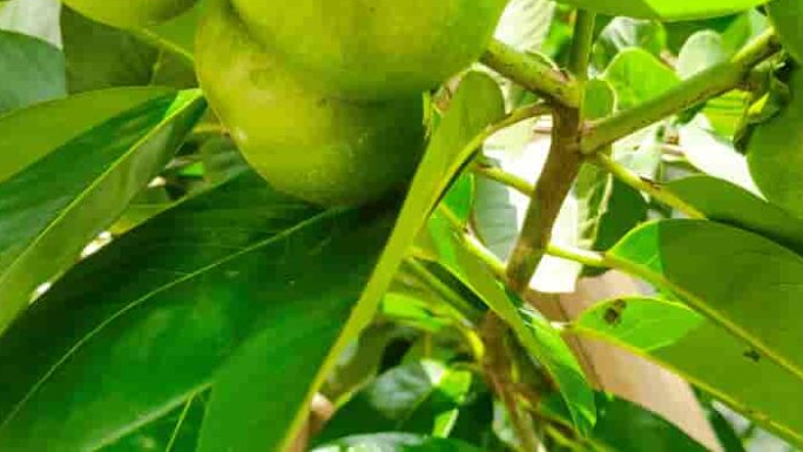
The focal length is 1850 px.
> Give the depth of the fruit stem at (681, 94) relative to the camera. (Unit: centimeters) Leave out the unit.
44.9
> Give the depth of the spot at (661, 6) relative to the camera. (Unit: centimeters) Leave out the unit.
42.7
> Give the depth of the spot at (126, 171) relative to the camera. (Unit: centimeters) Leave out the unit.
48.7
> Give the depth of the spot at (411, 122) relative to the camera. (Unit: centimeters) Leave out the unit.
42.6
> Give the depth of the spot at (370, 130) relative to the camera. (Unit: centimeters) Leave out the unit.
41.7
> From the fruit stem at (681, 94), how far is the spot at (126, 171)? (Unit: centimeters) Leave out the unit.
14.8
